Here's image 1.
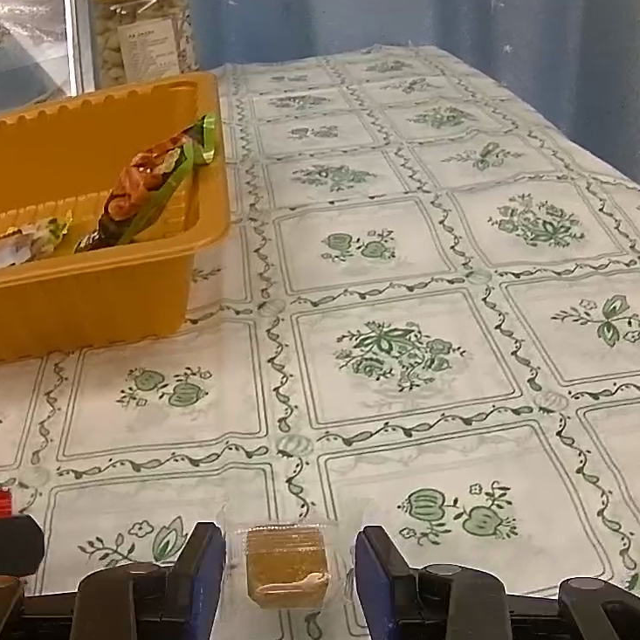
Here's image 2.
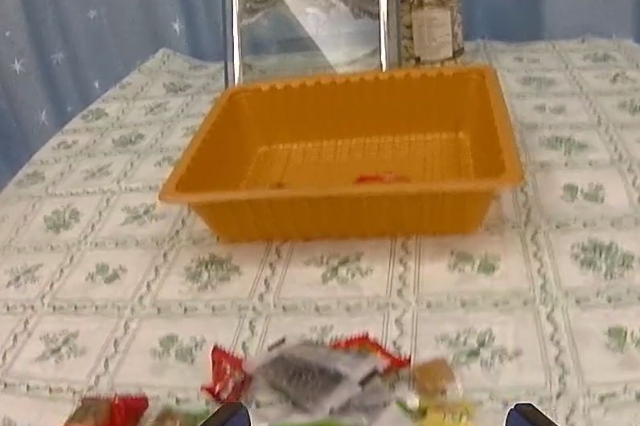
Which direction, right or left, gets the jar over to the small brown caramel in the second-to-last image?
right
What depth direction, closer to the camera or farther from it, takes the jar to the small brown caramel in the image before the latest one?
closer
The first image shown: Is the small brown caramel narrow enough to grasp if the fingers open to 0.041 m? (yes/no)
yes
